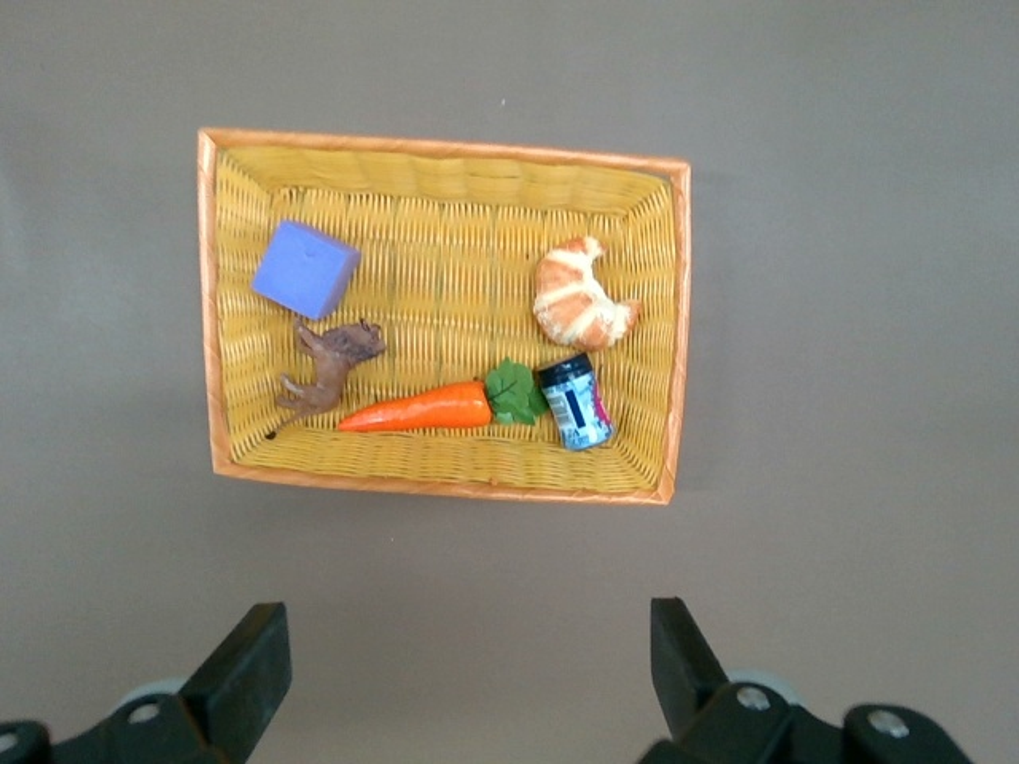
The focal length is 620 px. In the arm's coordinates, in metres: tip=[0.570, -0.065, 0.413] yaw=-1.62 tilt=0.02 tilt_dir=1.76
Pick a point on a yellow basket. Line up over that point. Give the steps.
Yellow basket: pixel (446, 145)
Spot straight below the gripper: (505, 401)
Gap right in the image ~ -0.042 m
Gap up in the image ~ 0.208 m
Image right, in the arm's axes = (cos(yaw), sin(yaw)) = (cos(-1.62), sin(-1.62)) = (-0.049, -0.999)
Image up, in the arm's axes = (-sin(yaw), cos(yaw)) = (0.999, -0.049)
Move = gap right * image right + gap up * image up = -0.042 * (-0.049, -0.999) + 0.208 * (0.999, -0.049) = (0.210, 0.032) m
Goal = tip + move = (0.570, -0.065) + (0.210, 0.032) = (0.780, -0.033) m
Length of the move = sqrt(0.210**2 + 0.032**2) = 0.212 m
Lined up already (within 0.02 m)? 0.212 >= 0.02, so no
